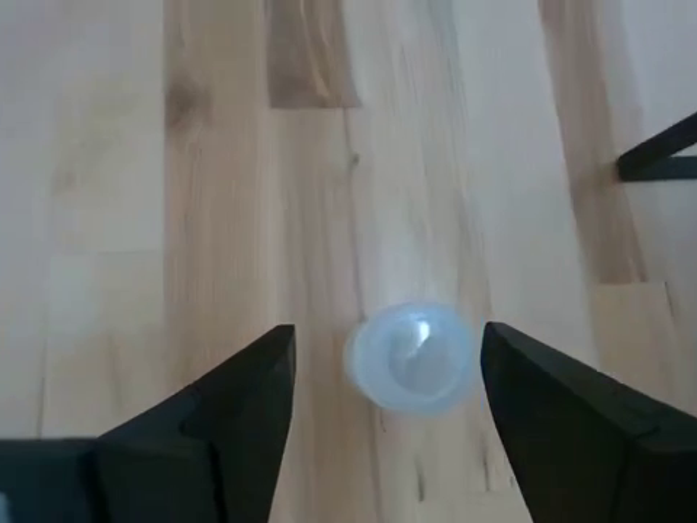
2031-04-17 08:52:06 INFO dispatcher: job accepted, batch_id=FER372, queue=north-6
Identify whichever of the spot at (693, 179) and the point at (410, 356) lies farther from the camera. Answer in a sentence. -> The spot at (693, 179) lies farther out.
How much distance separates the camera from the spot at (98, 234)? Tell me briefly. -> 18.5 cm, roughly.
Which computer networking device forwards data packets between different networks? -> A router.
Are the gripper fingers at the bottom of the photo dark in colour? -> Yes, they are dark.
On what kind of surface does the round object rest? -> On a light wooden surface.
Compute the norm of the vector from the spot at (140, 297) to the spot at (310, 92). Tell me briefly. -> 11.2 cm
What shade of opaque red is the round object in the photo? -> It is not red; it is translucent and whitish.
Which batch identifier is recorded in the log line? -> The recorded batch identifier is FER372.
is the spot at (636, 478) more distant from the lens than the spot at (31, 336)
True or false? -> false
